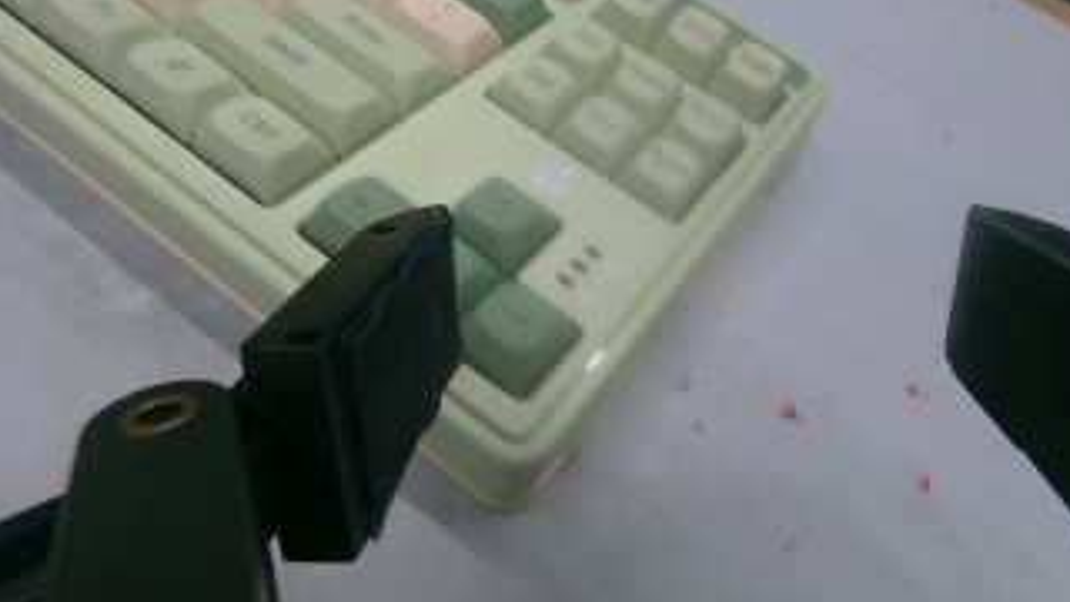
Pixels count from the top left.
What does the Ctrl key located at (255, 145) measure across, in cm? 2.2 centimetres wide.
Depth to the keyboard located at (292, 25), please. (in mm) I'd say 173 millimetres.
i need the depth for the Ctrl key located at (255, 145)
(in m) The Ctrl key located at (255, 145) sits about 0.144 metres away.
